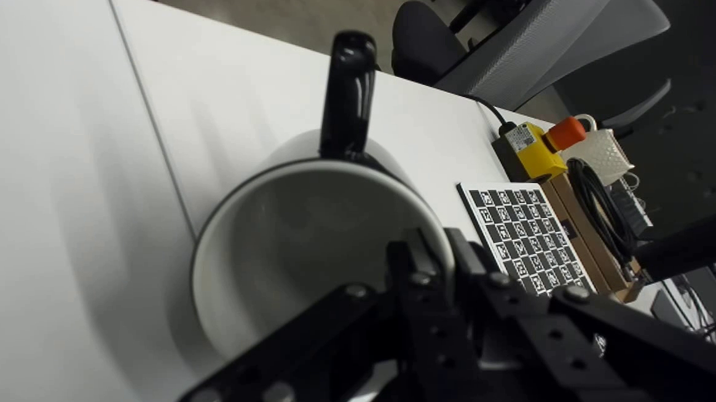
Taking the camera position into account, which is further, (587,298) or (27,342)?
(27,342)

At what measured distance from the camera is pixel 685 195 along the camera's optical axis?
2.476 metres

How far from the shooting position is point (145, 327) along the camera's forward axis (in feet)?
0.572

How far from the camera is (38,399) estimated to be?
0.460 ft

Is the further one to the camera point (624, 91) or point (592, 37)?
point (624, 91)

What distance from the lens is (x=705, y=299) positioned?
1350 mm

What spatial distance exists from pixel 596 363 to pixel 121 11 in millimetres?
264

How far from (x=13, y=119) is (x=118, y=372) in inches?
4.20

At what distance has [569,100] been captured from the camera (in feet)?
11.826

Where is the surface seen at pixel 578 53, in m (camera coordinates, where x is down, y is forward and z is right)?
(-0.408, 1.263, 0.608)

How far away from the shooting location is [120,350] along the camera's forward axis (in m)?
0.164

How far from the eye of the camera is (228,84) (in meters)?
0.276

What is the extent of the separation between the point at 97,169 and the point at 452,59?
4.607ft

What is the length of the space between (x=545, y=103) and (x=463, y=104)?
10.727ft

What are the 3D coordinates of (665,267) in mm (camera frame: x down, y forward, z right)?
(114, 784, 528)

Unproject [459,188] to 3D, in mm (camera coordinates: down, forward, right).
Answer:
(-13, 461, 103)

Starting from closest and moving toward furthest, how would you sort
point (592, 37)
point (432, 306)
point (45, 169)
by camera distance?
point (432, 306) < point (45, 169) < point (592, 37)

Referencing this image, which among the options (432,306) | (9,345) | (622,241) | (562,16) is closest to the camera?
(432,306)

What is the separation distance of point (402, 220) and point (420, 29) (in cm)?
132.8

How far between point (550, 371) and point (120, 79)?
8.79 inches

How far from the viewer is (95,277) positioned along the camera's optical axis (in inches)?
6.69

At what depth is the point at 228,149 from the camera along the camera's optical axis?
0.825 feet

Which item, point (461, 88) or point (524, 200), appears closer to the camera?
point (524, 200)
